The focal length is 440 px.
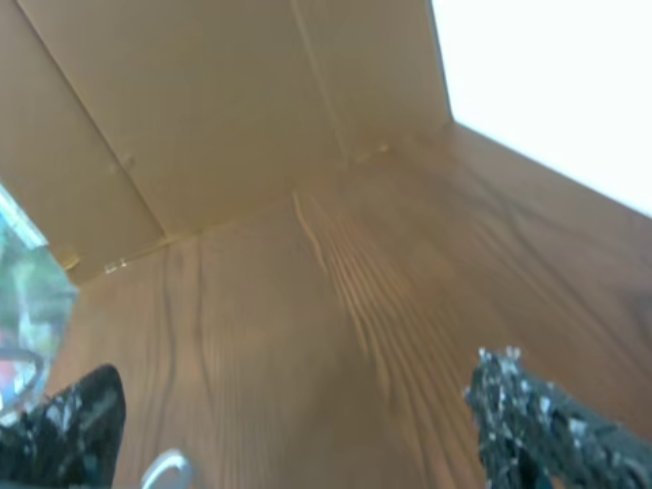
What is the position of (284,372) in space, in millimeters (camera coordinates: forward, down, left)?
(501, 146, 48)

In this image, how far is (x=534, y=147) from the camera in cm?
66.6

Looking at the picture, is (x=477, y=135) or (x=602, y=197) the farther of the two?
(x=477, y=135)

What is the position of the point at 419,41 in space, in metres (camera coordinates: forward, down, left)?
(0.789, -0.357, -0.162)

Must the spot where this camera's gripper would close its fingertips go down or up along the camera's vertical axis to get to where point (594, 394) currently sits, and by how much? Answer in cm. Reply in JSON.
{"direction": "down", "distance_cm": 9.0}

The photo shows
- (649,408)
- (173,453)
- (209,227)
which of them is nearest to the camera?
(649,408)

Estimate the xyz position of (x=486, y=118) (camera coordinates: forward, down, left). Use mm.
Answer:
(761, -210, -267)

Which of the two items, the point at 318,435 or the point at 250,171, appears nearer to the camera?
the point at 318,435

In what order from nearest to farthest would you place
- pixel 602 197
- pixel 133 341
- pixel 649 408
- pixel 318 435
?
pixel 649 408 < pixel 318 435 < pixel 602 197 < pixel 133 341

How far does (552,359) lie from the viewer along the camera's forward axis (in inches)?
16.54

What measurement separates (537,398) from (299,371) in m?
0.44

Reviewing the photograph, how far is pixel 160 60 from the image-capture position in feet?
2.27

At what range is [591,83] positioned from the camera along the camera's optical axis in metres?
0.52

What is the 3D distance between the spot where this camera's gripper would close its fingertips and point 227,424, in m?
0.42

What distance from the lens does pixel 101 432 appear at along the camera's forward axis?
0.08m

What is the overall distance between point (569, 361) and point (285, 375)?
0.28 meters

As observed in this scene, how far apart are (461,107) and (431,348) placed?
0.53 m

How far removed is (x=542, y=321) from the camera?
1.492 ft

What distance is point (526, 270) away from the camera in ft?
1.68

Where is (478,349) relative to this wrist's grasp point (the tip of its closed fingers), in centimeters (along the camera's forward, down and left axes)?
(35.5, 7.0, -15.8)

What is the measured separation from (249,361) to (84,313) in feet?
1.31

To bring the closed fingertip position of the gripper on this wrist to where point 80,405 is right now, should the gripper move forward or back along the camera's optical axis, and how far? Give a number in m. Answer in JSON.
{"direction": "back", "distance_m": 0.022}

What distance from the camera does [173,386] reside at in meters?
0.54

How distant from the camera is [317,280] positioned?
61.3cm

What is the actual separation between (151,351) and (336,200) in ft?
1.27

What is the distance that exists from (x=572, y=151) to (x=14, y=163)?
85.9cm

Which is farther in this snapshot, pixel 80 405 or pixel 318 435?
pixel 318 435
